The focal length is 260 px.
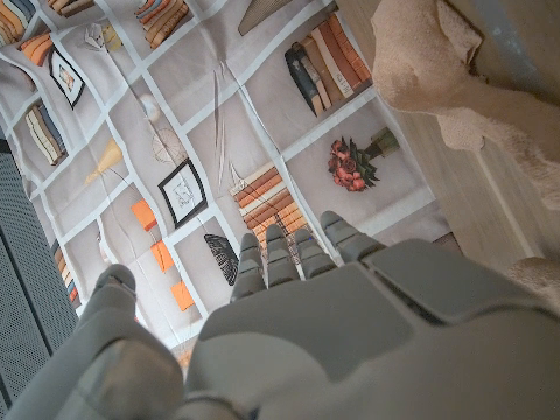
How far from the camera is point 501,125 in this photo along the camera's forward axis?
18.3 centimetres

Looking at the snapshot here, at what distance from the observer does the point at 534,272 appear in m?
0.241

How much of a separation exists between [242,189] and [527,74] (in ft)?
1.289

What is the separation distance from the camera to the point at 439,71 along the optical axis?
0.244 metres

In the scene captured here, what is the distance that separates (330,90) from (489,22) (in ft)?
0.944

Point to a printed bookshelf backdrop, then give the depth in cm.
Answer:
(188, 186), 53.9 cm

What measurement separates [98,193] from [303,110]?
51.0cm

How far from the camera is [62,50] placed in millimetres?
537

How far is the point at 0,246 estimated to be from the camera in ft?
3.412

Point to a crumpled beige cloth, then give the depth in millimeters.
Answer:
(457, 81), 242 millimeters

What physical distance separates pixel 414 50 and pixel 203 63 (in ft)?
1.333

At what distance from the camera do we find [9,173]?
119.9 centimetres

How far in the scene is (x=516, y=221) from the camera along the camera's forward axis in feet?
0.960

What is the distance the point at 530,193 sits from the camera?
0.835ft

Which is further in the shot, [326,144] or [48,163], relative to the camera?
[48,163]

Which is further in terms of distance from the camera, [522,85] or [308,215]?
[308,215]

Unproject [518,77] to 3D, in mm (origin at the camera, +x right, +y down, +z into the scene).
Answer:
(163, -84, 211)

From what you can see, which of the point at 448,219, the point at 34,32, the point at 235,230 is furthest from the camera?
the point at 34,32

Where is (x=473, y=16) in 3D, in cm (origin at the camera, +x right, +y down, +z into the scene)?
(14.0, -13.1, 22.1)
